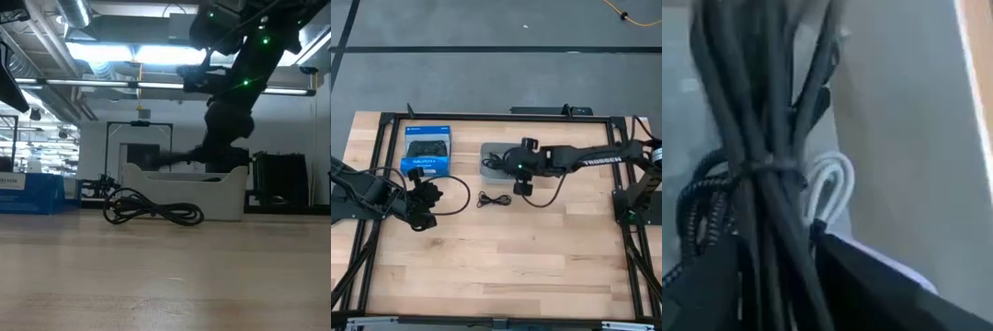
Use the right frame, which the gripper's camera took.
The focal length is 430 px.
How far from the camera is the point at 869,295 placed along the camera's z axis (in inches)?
3.01

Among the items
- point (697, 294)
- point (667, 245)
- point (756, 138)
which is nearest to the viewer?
point (697, 294)

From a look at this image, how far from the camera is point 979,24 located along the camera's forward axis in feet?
0.969

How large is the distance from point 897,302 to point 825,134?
0.568 feet

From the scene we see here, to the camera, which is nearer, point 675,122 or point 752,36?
point 752,36

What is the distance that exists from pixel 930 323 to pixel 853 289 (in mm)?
19

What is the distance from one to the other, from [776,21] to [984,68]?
20.7 cm

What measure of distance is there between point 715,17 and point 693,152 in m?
0.094

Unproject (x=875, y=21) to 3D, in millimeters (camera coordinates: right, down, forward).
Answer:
(22, -70, 223)

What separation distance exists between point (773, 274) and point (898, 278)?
2.4 centimetres

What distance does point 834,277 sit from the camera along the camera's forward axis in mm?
91

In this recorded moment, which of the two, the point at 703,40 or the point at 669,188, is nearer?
the point at 703,40

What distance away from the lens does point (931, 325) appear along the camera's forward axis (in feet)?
0.219

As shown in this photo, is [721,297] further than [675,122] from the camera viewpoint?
No

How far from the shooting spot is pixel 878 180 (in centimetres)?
22.8

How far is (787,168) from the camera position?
0.317ft

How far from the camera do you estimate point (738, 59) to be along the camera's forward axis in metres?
0.106

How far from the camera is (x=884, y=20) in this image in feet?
0.722

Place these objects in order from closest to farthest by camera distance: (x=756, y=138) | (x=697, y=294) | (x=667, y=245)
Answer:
(x=697, y=294)
(x=756, y=138)
(x=667, y=245)

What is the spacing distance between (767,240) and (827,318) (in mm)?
20

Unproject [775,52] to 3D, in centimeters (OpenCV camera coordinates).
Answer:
(-1.4, -2.9, 11.0)

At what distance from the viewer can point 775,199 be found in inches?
3.63

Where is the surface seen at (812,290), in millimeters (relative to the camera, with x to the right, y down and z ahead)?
(-3, 25, 86)
